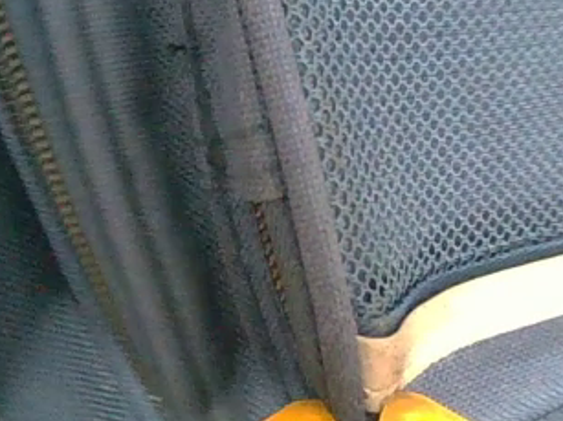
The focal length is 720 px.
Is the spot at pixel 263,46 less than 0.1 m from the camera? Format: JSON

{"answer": true}

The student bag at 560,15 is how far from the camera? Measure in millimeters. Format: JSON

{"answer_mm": 104}

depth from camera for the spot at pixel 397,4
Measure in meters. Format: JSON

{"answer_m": 0.091}

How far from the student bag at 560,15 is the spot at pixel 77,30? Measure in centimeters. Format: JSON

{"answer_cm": 7.0}

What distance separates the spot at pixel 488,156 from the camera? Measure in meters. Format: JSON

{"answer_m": 0.101}

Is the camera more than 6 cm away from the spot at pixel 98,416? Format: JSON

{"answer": true}

